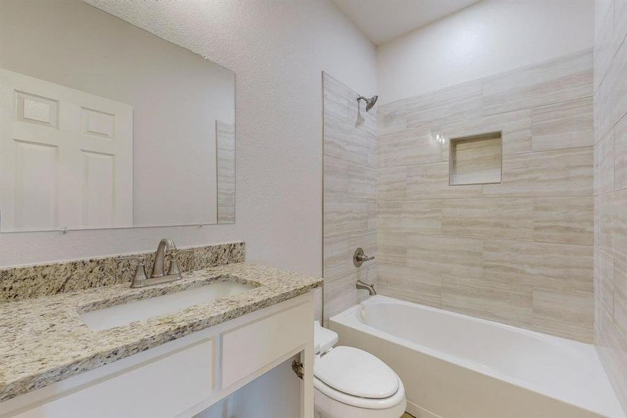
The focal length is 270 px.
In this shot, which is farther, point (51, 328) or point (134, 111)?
point (134, 111)

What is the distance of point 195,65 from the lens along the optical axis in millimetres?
1226

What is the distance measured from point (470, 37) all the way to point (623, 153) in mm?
1442

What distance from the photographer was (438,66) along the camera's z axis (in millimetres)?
2209

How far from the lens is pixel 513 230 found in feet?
6.18

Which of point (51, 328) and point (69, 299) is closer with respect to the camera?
point (51, 328)

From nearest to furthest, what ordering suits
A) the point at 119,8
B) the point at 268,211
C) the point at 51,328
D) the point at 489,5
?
the point at 51,328
the point at 119,8
the point at 268,211
the point at 489,5

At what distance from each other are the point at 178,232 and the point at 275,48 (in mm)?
1172

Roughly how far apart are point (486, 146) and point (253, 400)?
87.6 inches

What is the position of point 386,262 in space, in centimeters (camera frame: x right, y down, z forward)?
(67, 49, 248)

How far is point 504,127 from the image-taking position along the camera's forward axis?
1913 mm

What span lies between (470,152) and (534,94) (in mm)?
519

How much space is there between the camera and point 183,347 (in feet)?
2.13

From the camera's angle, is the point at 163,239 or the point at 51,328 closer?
the point at 51,328

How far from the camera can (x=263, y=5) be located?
1.50m

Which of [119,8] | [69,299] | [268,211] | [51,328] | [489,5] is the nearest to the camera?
[51,328]

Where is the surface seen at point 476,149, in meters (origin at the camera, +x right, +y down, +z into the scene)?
(1.27, -0.46, 2.09)

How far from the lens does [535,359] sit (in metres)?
1.69

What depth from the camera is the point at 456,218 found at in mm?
2102

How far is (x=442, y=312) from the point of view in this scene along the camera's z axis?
210 cm

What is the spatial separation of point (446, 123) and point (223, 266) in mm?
1978

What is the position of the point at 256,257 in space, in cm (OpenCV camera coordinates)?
(-31, 26, 145)

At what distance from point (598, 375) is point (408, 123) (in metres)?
1.96
